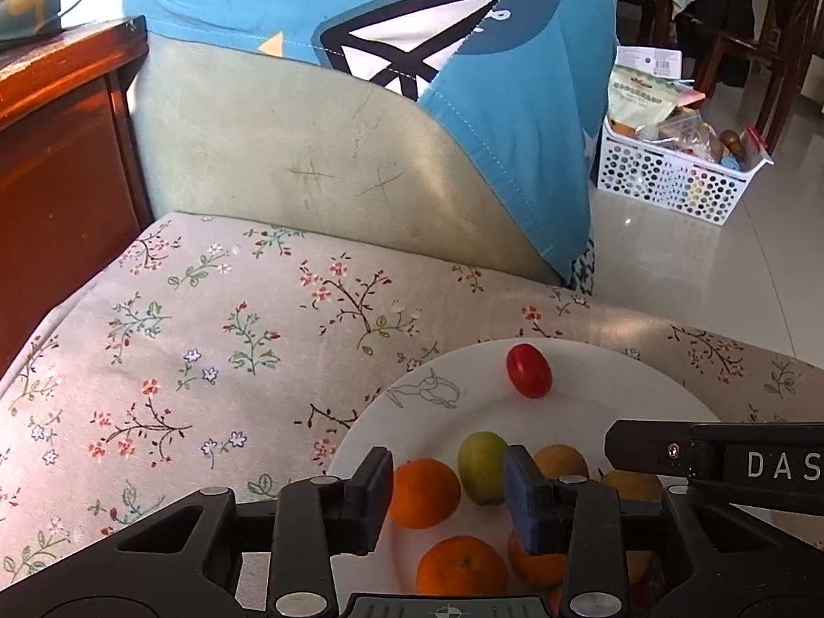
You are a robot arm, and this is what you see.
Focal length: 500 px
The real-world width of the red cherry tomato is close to 20 millimetres.
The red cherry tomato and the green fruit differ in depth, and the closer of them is the green fruit.
